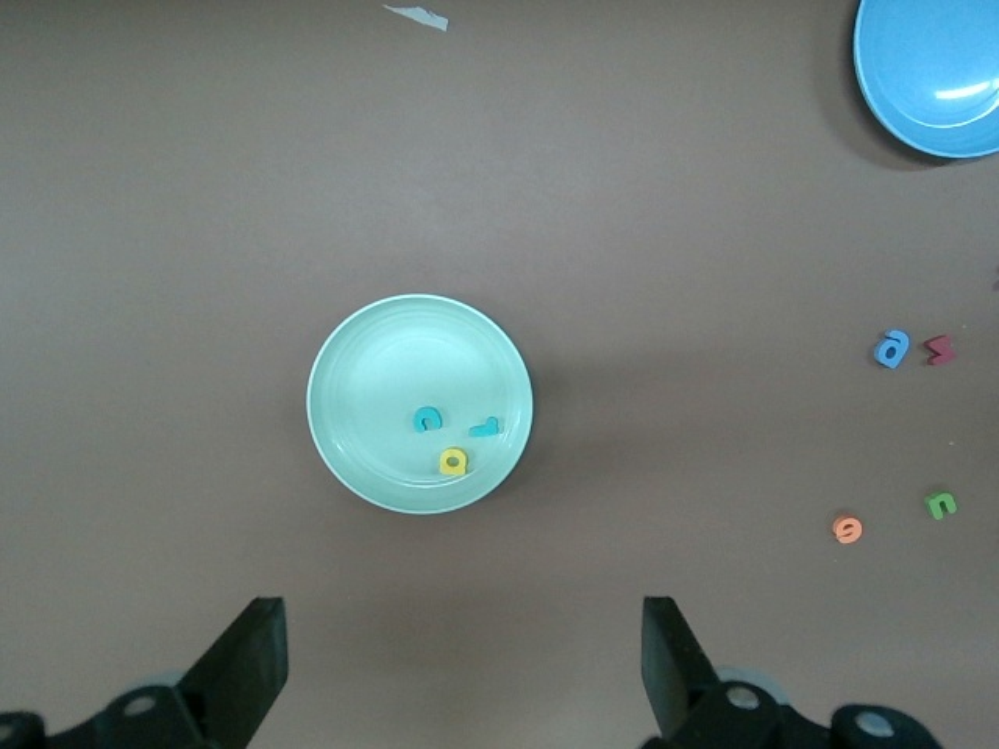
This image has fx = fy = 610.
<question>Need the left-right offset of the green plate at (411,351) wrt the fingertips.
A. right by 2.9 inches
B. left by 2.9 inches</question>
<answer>B</answer>
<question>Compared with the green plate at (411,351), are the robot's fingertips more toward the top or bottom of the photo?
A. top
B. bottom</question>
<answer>B</answer>
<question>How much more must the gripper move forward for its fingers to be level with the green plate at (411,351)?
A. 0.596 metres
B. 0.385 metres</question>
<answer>B</answer>
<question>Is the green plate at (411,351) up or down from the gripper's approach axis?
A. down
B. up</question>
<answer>B</answer>
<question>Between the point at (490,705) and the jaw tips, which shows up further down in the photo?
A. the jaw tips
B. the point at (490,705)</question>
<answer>B</answer>
